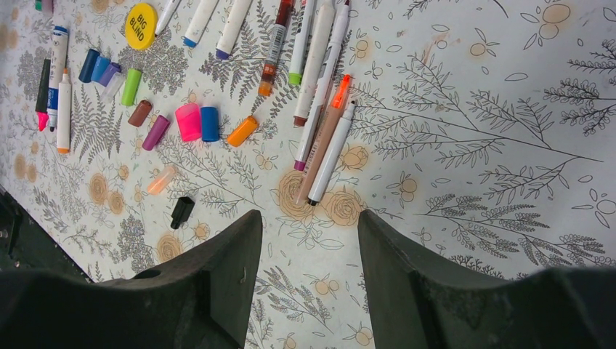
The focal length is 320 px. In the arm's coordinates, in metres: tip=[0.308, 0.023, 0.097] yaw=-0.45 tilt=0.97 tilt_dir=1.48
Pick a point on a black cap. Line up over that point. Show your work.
Black cap: at (184, 205)
Spot straight below the gripper: (368, 203)
Offset right in the image ~ -0.182 m
Offset up in the image ~ -0.007 m
Image right, in the arm's axes = (cos(yaw), sin(yaw)) = (cos(-0.45), sin(-0.45)) = (0.900, -0.435)
Image up, in the arm's axes = (-sin(yaw), cos(yaw)) = (0.435, 0.900)
Move = offset right * image right + offset up * image up = -0.182 * (0.900, -0.435) + (-0.007) * (0.435, 0.900) = (-0.167, 0.073) m
New position = tip + move = (0.308, 0.023) + (-0.167, 0.073) = (0.141, 0.096) m
Distance to move = sqrt((-0.167)**2 + 0.073**2) = 0.182 m
Already lined up (within 0.02 m)? 0.182 >= 0.02, so no
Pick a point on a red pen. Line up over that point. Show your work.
Red pen: at (279, 30)
Spot straight below the gripper: (368, 203)
Offset right in the image ~ -0.071 m
Offset up in the image ~ 0.141 m
Image right, in the arm's axes = (cos(yaw), sin(yaw)) = (cos(-0.45), sin(-0.45)) = (0.900, -0.435)
Image up, in the arm's axes = (-sin(yaw), cos(yaw)) = (0.435, 0.900)
Move = offset right * image right + offset up * image up = -0.071 * (0.900, -0.435) + 0.141 * (0.435, 0.900) = (-0.003, 0.158) m
New position = tip + move = (0.308, 0.023) + (-0.003, 0.158) = (0.305, 0.181) m
Distance to move = sqrt((-0.003)**2 + 0.158**2) = 0.158 m
Already lined up (within 0.02 m)? 0.158 >= 0.02, so no
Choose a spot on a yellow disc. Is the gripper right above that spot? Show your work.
Yellow disc: at (142, 18)
Spot straight below the gripper: (368, 203)
Offset right in the image ~ -0.250 m
Offset up in the image ~ 0.197 m
Image right, in the arm's axes = (cos(yaw), sin(yaw)) = (cos(-0.45), sin(-0.45)) = (0.900, -0.435)
Image up, in the arm's axes = (-sin(yaw), cos(yaw)) = (0.435, 0.900)
Move = offset right * image right + offset up * image up = -0.250 * (0.900, -0.435) + 0.197 * (0.435, 0.900) = (-0.139, 0.286) m
New position = tip + move = (0.308, 0.023) + (-0.139, 0.286) = (0.169, 0.309) m
Distance to move = sqrt((-0.139)**2 + 0.286**2) = 0.318 m
Lined up (within 0.02 m)? 0.318 >= 0.02, so no
